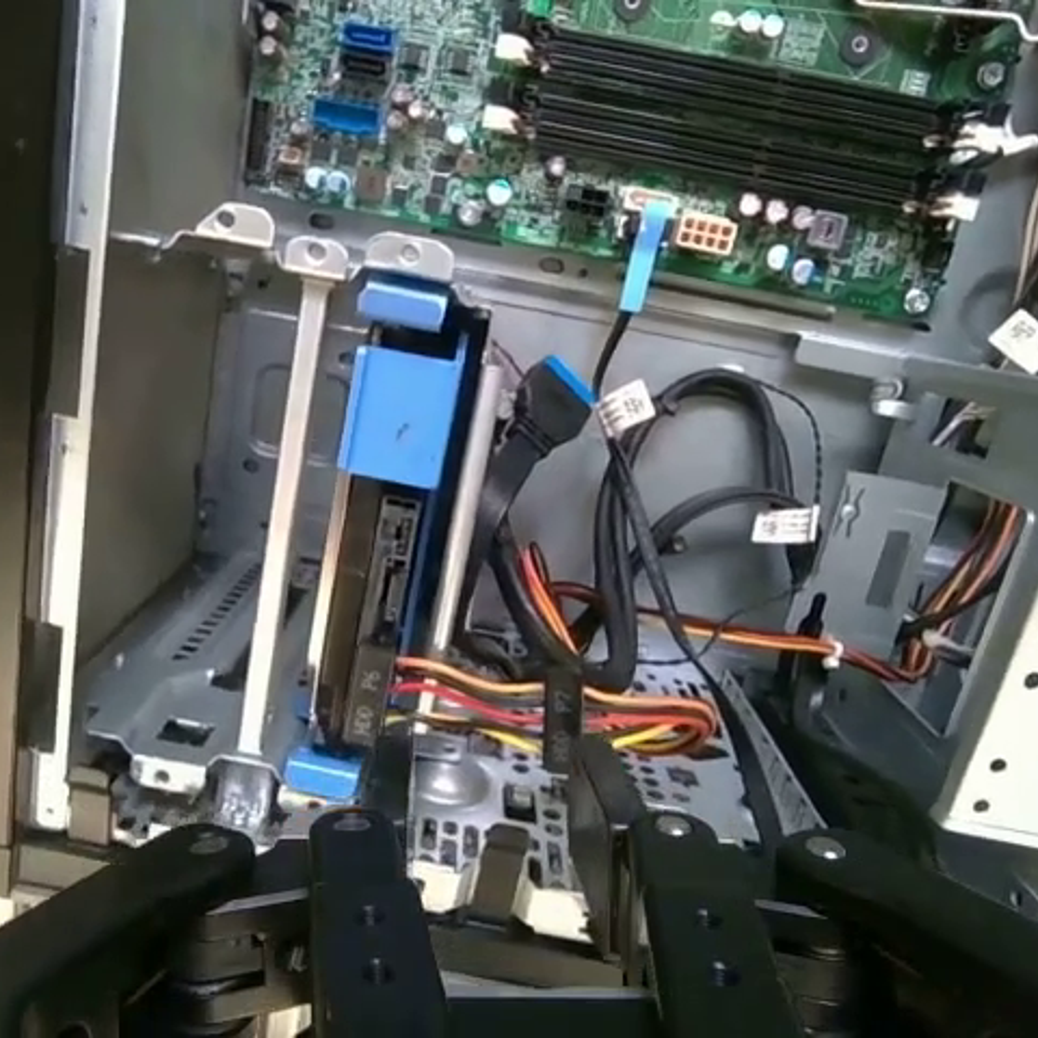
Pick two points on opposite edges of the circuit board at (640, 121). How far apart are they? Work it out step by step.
Physical span ≈ 23.5 cm
Edges: (257, 59), (959, 174)
Span in pixels = √((959 − 257)² + (174 − 59)²) = 711 px
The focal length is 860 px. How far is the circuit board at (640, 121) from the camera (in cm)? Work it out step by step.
Depth = focal length × physical span / span in pixels = 860 × 23.5 / 711 = 28.4 cm
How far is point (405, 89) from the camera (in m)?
0.282
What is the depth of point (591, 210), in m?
0.286
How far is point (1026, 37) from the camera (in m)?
0.253
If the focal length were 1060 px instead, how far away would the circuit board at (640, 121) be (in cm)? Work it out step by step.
Depth = focal length × physical span / span in pixels = 1060 × 23.5 / 711 = 35.0 cm
